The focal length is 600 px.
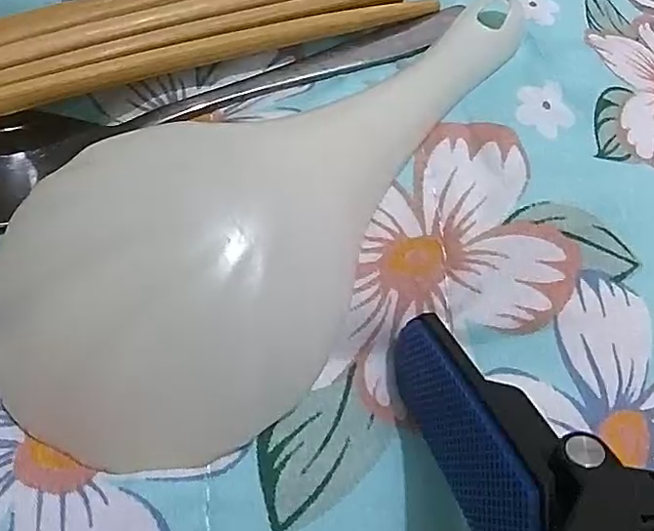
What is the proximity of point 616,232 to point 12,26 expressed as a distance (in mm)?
171

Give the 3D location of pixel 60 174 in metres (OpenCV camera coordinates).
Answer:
(-0.056, -0.019, 0.117)

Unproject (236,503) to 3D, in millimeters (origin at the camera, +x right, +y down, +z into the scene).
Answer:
(-14, 43, 102)

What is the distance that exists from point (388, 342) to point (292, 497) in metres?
0.04

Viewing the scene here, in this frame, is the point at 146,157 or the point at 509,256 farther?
the point at 509,256

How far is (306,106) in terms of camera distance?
5.77 inches

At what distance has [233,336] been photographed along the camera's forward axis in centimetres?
11.1

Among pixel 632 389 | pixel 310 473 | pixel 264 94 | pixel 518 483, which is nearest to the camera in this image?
pixel 518 483

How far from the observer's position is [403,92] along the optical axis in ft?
0.51

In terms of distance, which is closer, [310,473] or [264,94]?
[310,473]

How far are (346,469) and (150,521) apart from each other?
0.120 ft

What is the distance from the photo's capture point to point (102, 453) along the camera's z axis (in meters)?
0.10

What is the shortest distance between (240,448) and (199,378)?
0.01 meters

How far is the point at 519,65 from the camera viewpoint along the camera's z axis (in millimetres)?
173

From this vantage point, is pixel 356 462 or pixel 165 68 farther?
pixel 165 68

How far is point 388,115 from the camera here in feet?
0.49

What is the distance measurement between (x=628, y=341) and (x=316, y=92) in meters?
0.10

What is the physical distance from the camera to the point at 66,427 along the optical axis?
0.10 metres

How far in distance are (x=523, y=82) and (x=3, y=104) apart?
5.72 inches

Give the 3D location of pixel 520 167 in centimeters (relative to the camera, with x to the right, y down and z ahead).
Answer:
(5.3, -2.4, 15.5)

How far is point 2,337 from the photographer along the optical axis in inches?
4.06

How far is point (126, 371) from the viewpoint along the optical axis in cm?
10.4

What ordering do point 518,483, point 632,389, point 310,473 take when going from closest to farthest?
point 518,483
point 310,473
point 632,389
